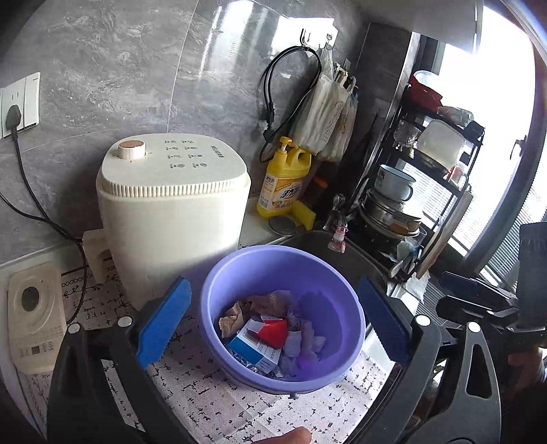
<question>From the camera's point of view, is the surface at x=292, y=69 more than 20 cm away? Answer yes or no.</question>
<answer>Yes.</answer>
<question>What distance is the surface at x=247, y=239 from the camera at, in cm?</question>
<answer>The surface at x=247, y=239 sits about 54.0 cm away.</answer>
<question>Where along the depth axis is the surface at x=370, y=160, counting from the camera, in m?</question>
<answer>Somewhere near 0.645 m.</answer>
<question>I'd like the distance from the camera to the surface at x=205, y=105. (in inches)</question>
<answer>Estimated at 14.4 in.</answer>
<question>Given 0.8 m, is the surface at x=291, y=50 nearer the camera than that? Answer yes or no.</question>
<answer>Yes.</answer>
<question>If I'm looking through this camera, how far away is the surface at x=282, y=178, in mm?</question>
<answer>Approximately 554 mm.</answer>
